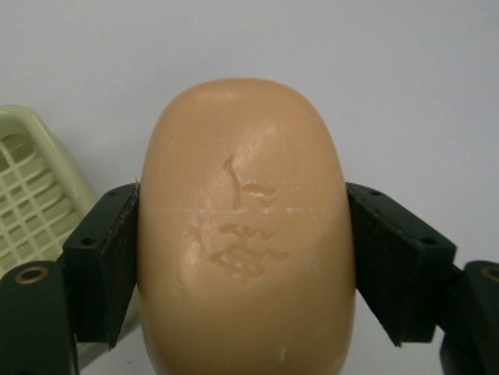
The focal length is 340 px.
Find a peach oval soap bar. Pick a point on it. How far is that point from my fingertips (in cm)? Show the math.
Where the fingertips would meet: pixel (233, 210), depth ≈ 11.4 cm
Peach oval soap bar: pixel (247, 283), depth ≈ 7.0 cm
Forward = object depth - fingertip depth = 7.0 - 11.4 = -4.4 cm
Right of the fingertips ≈ -0.1 cm
Down from the fingertips ≈ 1.2 cm
Total distance = √(forward² + right² + down²) = √((-4.4)² + (-0.1)² + 1.2²) = 4.6 cm
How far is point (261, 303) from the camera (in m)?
0.069
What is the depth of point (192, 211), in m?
0.076
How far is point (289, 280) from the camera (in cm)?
7.1
